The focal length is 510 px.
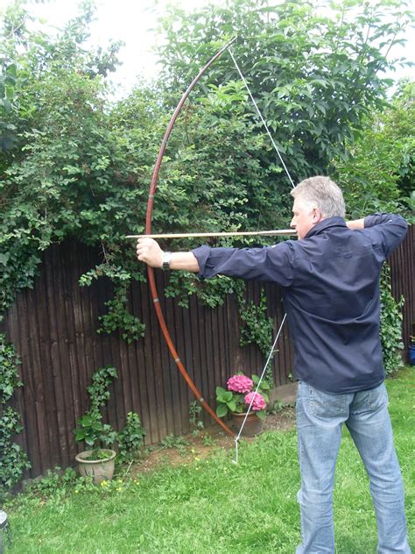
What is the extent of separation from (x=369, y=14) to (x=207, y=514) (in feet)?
15.5

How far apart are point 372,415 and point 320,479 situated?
1.22ft

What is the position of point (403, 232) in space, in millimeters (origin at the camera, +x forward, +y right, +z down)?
(2623, 1003, -227)

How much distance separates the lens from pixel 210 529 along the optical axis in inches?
118

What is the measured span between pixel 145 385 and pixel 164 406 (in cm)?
29

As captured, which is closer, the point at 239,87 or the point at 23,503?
the point at 23,503

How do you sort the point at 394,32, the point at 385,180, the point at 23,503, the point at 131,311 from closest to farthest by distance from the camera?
the point at 23,503, the point at 131,311, the point at 394,32, the point at 385,180

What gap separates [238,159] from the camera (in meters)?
4.66

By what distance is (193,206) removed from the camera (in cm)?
396

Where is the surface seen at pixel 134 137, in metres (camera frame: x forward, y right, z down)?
(3.61, -0.52, -0.98)

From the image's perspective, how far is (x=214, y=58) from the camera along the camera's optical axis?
347cm

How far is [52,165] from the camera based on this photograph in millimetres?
3137

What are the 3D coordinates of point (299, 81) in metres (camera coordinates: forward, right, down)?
(4.64, 0.84, -1.77)

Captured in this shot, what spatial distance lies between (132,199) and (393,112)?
622cm

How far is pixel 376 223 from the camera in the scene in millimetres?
2848

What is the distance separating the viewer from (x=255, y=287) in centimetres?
538

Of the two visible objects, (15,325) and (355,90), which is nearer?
(15,325)

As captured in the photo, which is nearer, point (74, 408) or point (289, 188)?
point (74, 408)

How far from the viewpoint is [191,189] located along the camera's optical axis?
12.9ft

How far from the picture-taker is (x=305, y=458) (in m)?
2.28

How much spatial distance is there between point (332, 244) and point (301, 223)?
22 cm

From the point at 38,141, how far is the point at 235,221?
218 centimetres

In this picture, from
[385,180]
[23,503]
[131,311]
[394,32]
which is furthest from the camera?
[385,180]
